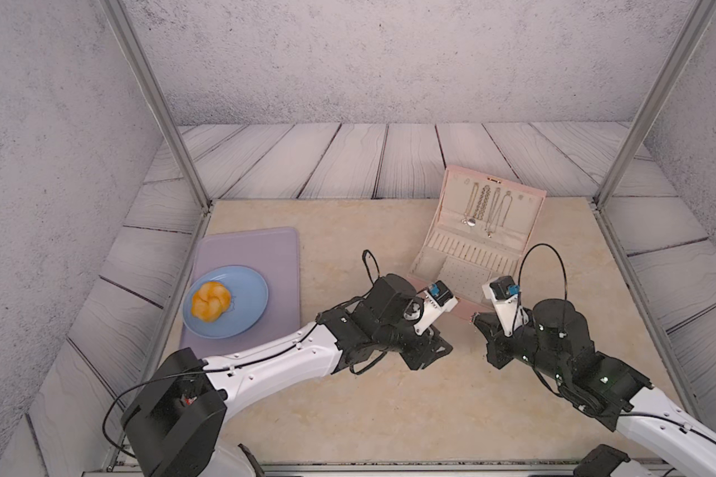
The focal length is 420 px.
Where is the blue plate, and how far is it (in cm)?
(249, 289), 102.6 cm
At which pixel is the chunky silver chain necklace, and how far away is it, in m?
(480, 209), 1.009 m
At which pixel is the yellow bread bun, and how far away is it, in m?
(210, 302), 0.977 m
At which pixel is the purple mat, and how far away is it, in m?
(279, 264), 1.077 m
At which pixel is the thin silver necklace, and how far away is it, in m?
(509, 198), 0.961 m
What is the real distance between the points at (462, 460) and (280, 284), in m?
0.562
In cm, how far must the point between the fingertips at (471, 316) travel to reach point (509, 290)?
13.9
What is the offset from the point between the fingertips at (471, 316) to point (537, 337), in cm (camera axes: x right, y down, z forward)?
6.1, -0.4, -16.5
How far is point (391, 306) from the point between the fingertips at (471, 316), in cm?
21.1
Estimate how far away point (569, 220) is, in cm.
119.6
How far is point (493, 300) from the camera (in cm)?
68.2
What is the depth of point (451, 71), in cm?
97.2
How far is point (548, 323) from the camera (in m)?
0.578
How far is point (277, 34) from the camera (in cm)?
91.1
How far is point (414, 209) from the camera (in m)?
1.216
